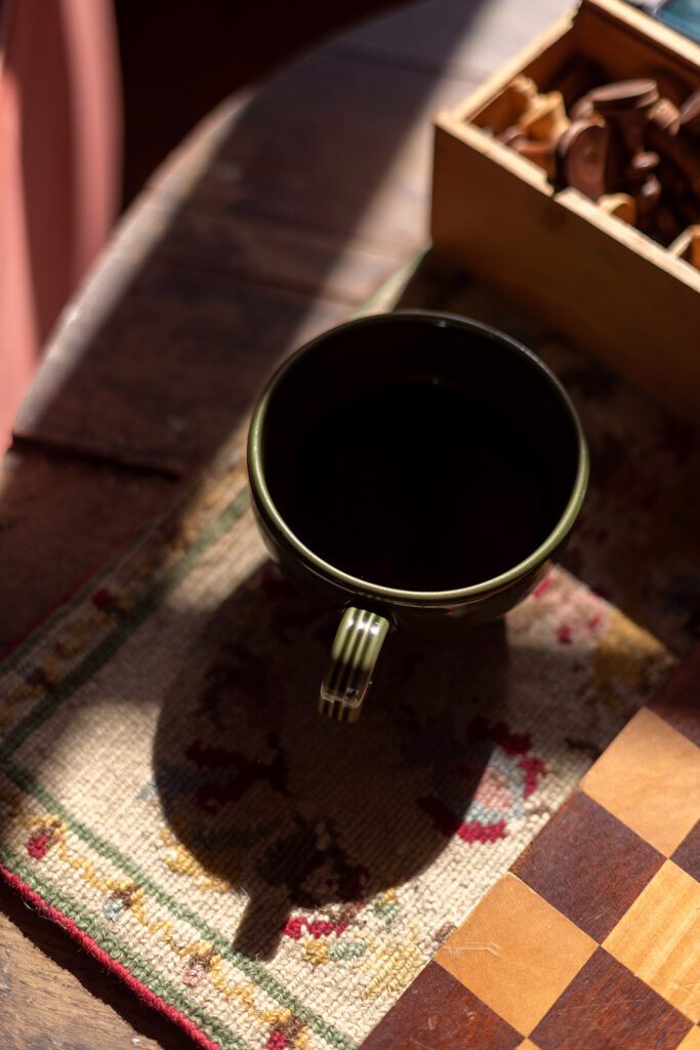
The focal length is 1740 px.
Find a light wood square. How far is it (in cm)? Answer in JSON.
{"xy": [516, 953], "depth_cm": 54.8}
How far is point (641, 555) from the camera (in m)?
0.62
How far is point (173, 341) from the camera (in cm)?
67.3
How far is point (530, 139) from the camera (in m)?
0.62
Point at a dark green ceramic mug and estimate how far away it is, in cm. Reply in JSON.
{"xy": [411, 478], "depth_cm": 59.0}
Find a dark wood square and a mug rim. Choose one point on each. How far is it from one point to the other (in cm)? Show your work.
Dark wood square: at (587, 865), depth ≈ 56.0 cm
Mug rim: at (402, 593), depth ≈ 51.8 cm
Gap in the image plane ≈ 10.8 cm
Depth gap = 56.0 - 51.8 = 4.2 cm
Distance = √(gap in the image plane² + depth gap²) = √(10.8² + 4.2²) = 11.6 cm
